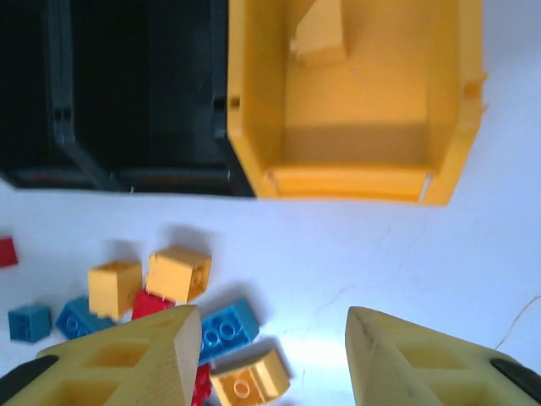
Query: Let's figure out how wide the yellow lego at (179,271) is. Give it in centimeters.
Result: 5.0 centimeters
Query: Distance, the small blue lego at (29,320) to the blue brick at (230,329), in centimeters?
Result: 22.4 centimeters
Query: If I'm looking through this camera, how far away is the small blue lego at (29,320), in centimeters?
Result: 33.2 centimeters
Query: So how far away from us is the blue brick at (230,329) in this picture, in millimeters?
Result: 261 millimeters
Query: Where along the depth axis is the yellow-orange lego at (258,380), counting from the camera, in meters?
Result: 0.254 meters
